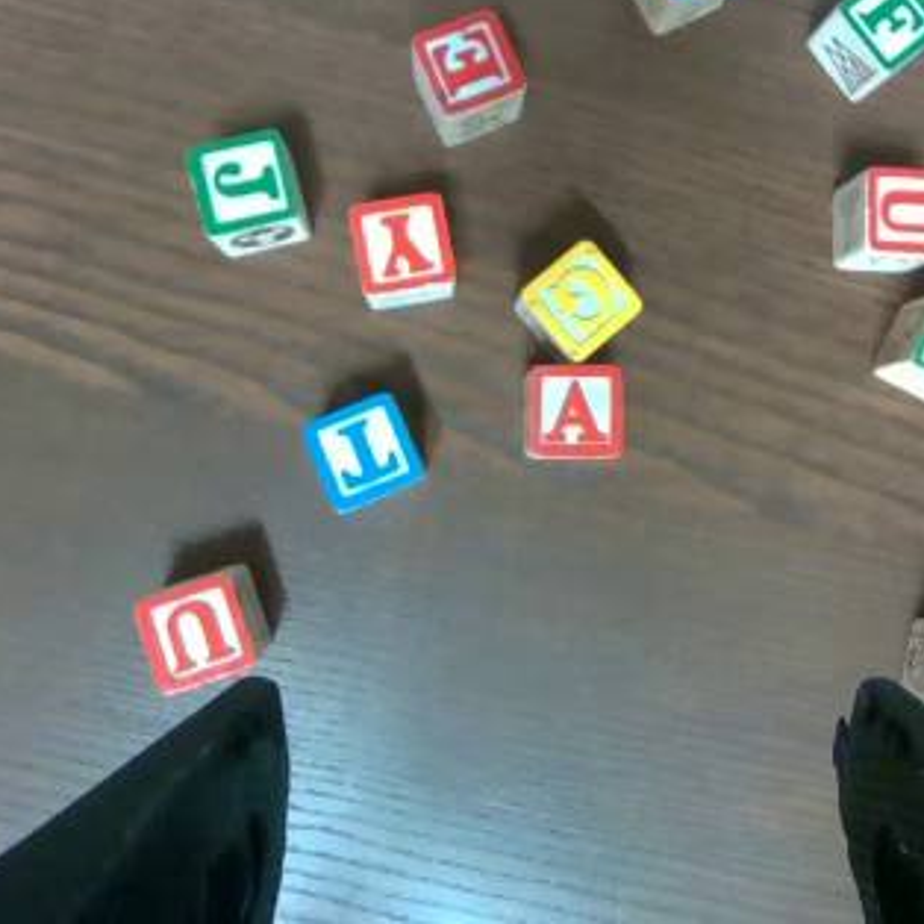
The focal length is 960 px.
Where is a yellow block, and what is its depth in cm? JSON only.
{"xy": [581, 304], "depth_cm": 31.3}
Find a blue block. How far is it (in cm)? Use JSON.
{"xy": [363, 451], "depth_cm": 30.2}
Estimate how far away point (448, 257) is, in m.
0.309
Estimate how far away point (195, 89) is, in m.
0.333
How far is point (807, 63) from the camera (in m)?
0.361
